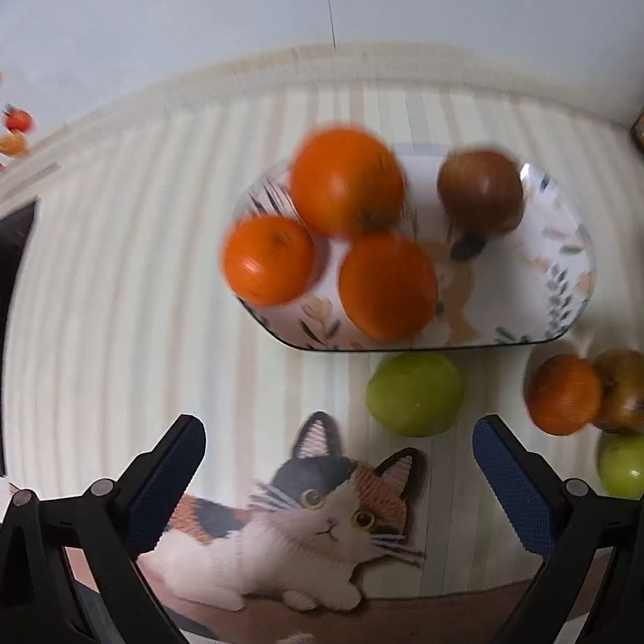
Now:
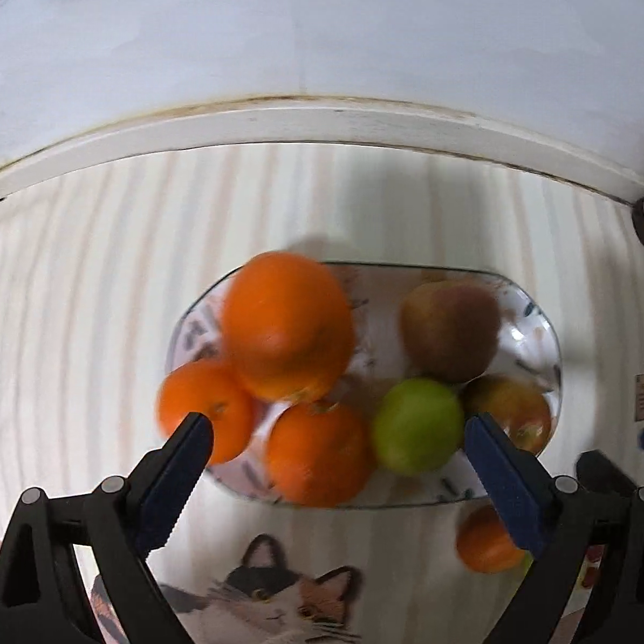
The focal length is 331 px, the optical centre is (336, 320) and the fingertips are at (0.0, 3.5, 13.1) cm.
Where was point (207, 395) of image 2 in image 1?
[272, 230]
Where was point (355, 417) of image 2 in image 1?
[414, 247]
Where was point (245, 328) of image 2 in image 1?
[311, 174]
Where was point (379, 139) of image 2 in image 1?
[400, 76]
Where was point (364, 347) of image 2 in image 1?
[409, 212]
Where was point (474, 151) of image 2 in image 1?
[479, 82]
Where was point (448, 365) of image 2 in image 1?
[486, 216]
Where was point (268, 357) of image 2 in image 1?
[331, 192]
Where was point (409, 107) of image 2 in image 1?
[420, 49]
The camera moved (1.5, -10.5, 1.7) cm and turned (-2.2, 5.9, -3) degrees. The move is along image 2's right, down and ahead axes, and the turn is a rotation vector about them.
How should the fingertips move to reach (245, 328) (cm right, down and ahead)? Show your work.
In image 1: (311, 174)
Lens distortion: too large to triangulate
Depth ≈ 15.5 cm
Right of the camera = (x - centre x) × depth / focal length = (245 - 336) × 15.5 / 331 = -4.3 cm
Down from the camera = (y - centre y) × depth / focal length = (328 - 320) × 15.5 / 331 = 0.4 cm
From the fingertips = (right, down, depth) - fingertips = (-4.3, 0.4, 15.5) - (0.0, 3.5, 13.1) = (-4.3, -3.1, 2.4) cm
Would the fingertips close on that exact spot? no
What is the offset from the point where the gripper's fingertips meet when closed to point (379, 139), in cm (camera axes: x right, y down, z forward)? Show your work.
In image 1: (400, 76)
Lens distortion: too large to triangulate
Depth ≈ 25.6 cm
Right of the camera ≈ 3.7 cm
Down from the camera ≈ -15.8 cm
From the fingertips = (right, down, depth) - fingertips = (3.7, -15.8, 25.6) - (0.0, 3.5, 13.1) = (3.7, -19.3, 12.5) cm
Would the fingertips close on that exact spot? no
